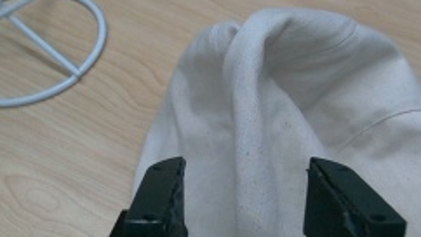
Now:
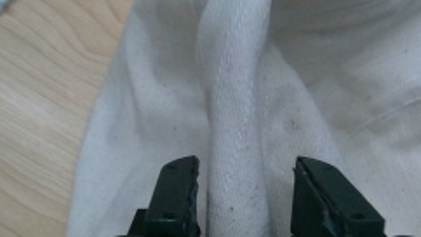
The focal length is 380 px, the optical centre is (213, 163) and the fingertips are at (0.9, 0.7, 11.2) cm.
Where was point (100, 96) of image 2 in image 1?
[149, 132]
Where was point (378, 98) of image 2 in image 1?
[353, 120]
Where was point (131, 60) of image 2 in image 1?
[175, 100]
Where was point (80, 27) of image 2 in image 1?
[133, 89]
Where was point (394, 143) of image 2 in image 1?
[371, 154]
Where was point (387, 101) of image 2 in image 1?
[360, 122]
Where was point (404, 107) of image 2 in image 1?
[374, 125]
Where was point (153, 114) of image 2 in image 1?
[191, 136]
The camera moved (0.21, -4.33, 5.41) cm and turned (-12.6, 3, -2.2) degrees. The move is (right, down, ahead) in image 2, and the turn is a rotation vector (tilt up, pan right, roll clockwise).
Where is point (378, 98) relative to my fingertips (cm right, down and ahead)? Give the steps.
Match in image 1: (353, 120)
Lens distortion: small
With the camera's turn undone = (353, 120) rotated by (12.6, -3, 2.2) degrees = (340, 39)
Disparity in y = 39 - 98 = -59 px
Pixels from centre = 39 - 163 = -124 px
Depth = (focal length * move down - pixels from centre * move ahead) / disparity = (380 * (-4.33) - (-124) * 5.41) / (-59) = (-1645.4 - (-670.84)) / (-59) = -974.56 / (-59) = 16.5 cm
Right of the camera = (x - centre x) * depth / focal length = (378 - 213) * 16.5 / 380 = 7.2 cm
Down from the camera = (y - centre y) * depth / focal length = (98 - 163) * 16.5 / 380 = -2.8 cm
Offset = (right, down, depth) - fingertips = (7.2, -2.8, 16.5) - (0.9, 0.7, 11.2) = (6.3, -3.5, 5.3) cm
Is that point where the fingertips would close? no
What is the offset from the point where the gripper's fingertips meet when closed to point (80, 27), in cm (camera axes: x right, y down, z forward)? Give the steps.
Match in image 1: (133, 89)
Lens distortion: small
With the camera's turn undone = (133, 89) rotated by (12.6, -3, 2.2) degrees = (110, -9)
Disparity in y = -9 - 27 = -36 px
Pixels from centre = -9 - 163 = -172 px
Depth = (focal length * move down - pixels from centre * move ahead) / disparity = (380 * (-4.33) - (-172) * 5.41) / (-36) = (-1645.4 - (-930.52)) / (-36) = -714.88 / (-36) = 19.9 cm
Right of the camera = (x - centre x) * depth / focal length = (80 - 213) * 19.9 / 380 = -7.0 cm
Down from the camera = (y - centre y) * depth / focal length = (27 - 163) * 19.9 / 380 = -7.1 cm
Offset = (right, down, depth) - fingertips = (-7.0, -7.1, 19.9) - (0.9, 0.7, 11.2) = (-7.9, -7.8, 8.7) cm
Is that point where the fingertips would close? no
